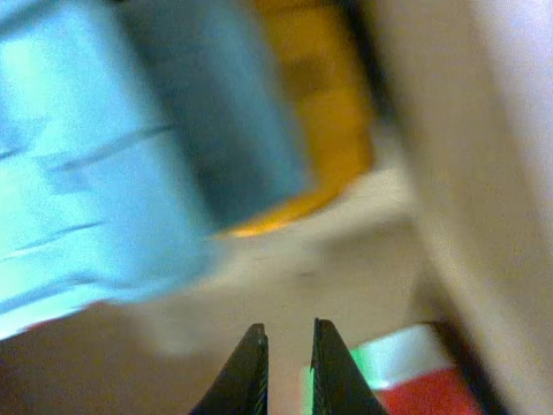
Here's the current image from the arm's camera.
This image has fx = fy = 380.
[request] What distance is there between point x=543, y=325 and point x=437, y=244? (in cm)
[reply] 5.2
[request] How far is point x=437, y=244 from where the picture was taken? (in cm)
[reply] 13.3
[request] What's the distance between point x=492, y=59 and point x=462, y=46? (in cm)
[reply] 1.0
[request] Please tell me the depth of point x=543, y=325 as seen from the camera. (in cm)
[reply] 13.7
[request] I want to know how far point x=462, y=46 is from the camera. (in cm)
[reply] 11.6
[request] how far is point x=454, y=386 from point x=384, y=23 in real life
(in cm)
[reply] 12.6
